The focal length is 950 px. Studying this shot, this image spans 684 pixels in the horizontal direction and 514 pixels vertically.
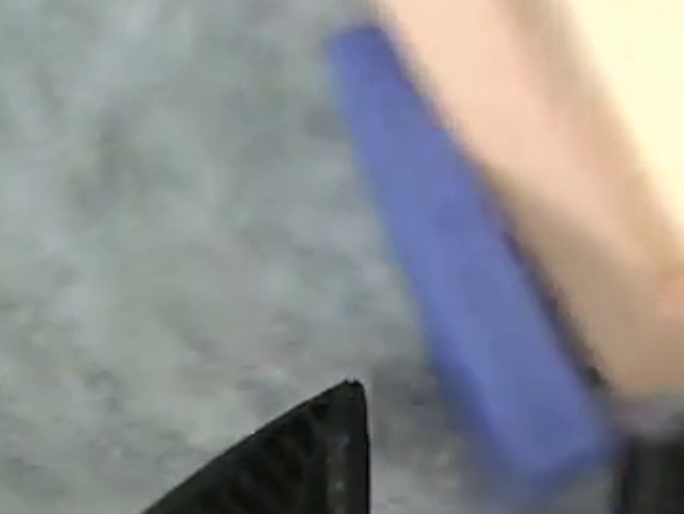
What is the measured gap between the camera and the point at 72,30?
0.101 m

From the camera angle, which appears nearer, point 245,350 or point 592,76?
point 592,76

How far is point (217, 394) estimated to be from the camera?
125 millimetres

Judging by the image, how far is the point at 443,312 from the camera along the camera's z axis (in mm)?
101

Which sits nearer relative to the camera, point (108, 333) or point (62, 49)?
point (62, 49)

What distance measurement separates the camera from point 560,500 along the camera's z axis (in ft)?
0.401

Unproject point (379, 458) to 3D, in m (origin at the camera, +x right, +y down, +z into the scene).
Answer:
(0.005, 0.026, 0.125)

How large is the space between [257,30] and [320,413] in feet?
0.156

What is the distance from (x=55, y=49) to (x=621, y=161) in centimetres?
6.0

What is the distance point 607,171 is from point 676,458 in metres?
0.038

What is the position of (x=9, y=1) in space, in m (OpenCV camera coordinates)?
(-0.034, -0.026, 0.101)

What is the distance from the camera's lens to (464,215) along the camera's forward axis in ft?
0.318

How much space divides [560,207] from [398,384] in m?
0.034

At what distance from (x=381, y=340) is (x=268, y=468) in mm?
20

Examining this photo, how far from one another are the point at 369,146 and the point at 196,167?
22 millimetres

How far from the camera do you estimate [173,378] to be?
0.125m

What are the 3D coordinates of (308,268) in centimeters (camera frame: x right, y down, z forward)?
(-0.4, 0.1, 11.2)

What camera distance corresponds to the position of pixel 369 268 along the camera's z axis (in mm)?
111

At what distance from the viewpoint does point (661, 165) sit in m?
0.097

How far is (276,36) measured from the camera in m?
0.098

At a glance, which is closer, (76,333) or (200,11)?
(200,11)
